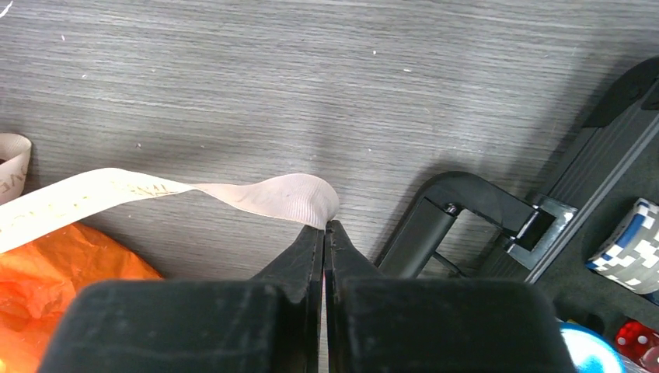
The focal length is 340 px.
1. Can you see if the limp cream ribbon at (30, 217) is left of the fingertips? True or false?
True
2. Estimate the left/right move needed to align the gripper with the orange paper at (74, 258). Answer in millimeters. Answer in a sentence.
For the fingers to line up with the orange paper at (74, 258), the hand should shift 157 millimeters to the left.
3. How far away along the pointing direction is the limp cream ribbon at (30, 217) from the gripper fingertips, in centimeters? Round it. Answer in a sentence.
In the gripper's forward direction, the gap from the tips to the limp cream ribbon at (30, 217) measures 2 centimeters.
